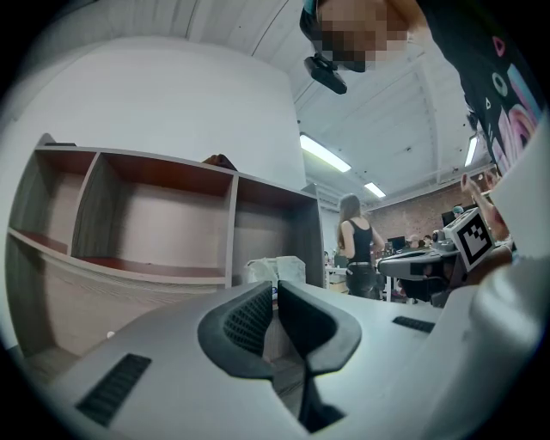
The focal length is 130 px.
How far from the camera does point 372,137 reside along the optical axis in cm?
213.4

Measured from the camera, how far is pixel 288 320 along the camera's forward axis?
8.1cm

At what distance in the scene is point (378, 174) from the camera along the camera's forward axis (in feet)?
10.829

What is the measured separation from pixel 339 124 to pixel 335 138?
36.3cm

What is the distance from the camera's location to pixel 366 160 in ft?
9.238

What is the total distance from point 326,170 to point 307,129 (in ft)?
4.829

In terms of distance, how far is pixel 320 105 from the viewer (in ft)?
5.469

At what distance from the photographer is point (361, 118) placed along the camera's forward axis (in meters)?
1.764

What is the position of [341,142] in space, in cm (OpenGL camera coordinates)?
(143.7, 167.7, -238.8)

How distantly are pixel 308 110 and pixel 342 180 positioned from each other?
8.350 feet

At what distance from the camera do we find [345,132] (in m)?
2.140

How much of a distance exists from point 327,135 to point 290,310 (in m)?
2.991

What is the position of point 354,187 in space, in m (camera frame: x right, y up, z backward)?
(2.789, 1.116, -4.087)

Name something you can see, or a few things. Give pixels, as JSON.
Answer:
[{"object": "pack", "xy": [278, 270]}]

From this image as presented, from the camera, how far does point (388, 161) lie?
107.26 inches
